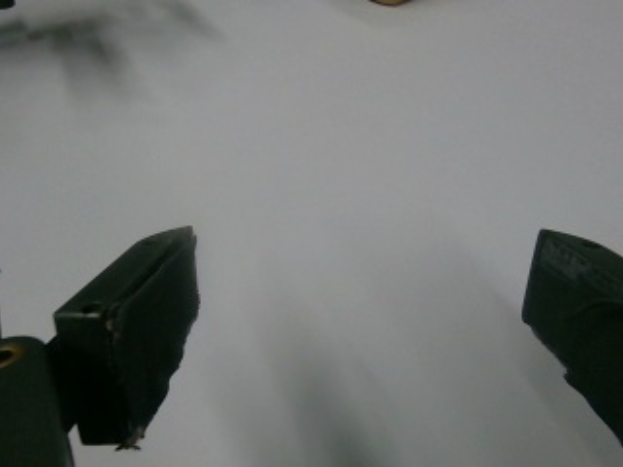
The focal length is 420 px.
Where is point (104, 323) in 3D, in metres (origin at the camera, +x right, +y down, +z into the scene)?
(-0.031, 0.013, 0.063)

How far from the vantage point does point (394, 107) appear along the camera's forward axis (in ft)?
0.855

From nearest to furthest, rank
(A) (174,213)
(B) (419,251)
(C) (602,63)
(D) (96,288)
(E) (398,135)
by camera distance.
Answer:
(D) (96,288) < (B) (419,251) < (A) (174,213) < (E) (398,135) < (C) (602,63)

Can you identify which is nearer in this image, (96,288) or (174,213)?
(96,288)

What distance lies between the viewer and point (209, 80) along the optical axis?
1.004 ft

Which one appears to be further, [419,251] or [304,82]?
[304,82]

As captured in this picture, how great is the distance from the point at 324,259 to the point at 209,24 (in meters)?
0.279

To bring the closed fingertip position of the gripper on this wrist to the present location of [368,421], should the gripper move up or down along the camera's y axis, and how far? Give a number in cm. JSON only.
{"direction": "down", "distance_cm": 5.8}

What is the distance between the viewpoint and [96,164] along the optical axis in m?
0.256

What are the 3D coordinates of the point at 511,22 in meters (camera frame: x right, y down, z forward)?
(0.152, -0.161, 0.317)

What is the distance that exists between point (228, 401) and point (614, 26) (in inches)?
13.97

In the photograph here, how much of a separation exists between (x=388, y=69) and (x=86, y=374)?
0.908 ft

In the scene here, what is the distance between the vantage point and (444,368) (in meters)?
0.154

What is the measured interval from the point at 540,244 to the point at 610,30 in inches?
11.87

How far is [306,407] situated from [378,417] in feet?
0.084

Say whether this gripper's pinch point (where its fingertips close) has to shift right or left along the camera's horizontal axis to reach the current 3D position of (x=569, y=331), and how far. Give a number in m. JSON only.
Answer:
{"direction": "right", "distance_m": 0.039}

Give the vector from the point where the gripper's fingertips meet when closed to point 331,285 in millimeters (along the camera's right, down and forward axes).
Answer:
(-2, 16, 70)

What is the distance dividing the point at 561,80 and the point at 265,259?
0.219 metres

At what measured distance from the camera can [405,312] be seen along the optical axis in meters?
0.171

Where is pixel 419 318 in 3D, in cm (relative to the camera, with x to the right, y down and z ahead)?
(4.3, 3.4, 16.8)

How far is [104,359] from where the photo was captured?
2.52 inches

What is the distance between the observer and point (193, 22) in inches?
14.79

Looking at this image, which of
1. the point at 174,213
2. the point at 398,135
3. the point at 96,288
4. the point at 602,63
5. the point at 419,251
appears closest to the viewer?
the point at 96,288

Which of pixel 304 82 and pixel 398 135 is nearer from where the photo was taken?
pixel 398 135

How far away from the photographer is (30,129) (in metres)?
0.289

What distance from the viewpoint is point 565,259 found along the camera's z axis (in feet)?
0.269

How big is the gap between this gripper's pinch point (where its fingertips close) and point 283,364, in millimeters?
70
